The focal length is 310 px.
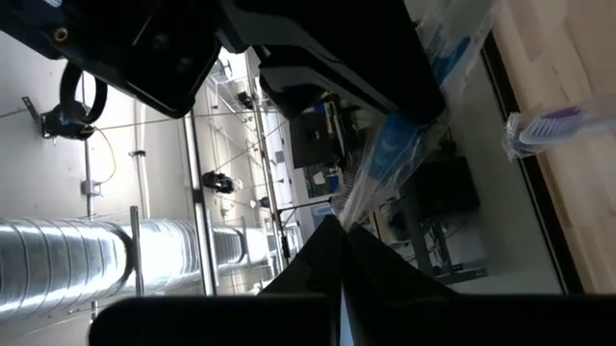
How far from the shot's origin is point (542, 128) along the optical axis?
0.16m

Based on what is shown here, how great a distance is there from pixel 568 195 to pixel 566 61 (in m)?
0.17

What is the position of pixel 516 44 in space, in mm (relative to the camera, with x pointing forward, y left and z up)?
(479, -319, 204)

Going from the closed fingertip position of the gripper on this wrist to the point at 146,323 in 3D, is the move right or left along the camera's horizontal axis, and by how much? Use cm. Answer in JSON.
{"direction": "left", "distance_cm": 2.9}

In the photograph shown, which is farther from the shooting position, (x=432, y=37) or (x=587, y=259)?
(x=587, y=259)

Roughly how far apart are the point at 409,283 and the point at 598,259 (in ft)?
1.53

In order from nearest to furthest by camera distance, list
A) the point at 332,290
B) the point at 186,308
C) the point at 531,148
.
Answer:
the point at 186,308, the point at 332,290, the point at 531,148

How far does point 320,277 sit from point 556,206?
505mm

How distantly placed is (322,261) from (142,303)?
4.4cm

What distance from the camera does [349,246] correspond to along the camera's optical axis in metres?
0.09

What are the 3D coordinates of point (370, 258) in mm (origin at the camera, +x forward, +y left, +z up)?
(75, -14, -20)

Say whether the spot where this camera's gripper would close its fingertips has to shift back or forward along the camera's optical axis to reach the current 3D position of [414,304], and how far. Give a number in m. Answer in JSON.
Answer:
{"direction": "back", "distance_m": 0.061}

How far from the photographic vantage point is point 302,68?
0.435 ft

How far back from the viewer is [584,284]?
403 millimetres

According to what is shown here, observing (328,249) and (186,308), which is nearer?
(186,308)

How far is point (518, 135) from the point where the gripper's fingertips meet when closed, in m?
0.12

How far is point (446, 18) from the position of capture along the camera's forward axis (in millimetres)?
107

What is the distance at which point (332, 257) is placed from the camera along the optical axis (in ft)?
0.25

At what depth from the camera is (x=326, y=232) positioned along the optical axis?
0.09 metres

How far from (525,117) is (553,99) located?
343mm

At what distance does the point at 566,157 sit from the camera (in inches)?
16.01

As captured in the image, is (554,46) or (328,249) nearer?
(328,249)

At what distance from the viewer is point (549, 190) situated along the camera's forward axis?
1.459 ft

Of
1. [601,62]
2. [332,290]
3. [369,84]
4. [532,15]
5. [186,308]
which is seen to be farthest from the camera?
[532,15]

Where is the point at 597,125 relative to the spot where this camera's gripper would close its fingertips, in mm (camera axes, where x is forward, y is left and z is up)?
(57, -144, 46)

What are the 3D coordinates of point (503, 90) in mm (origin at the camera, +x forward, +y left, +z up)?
(522, -326, 144)

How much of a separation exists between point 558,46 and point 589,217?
222 millimetres
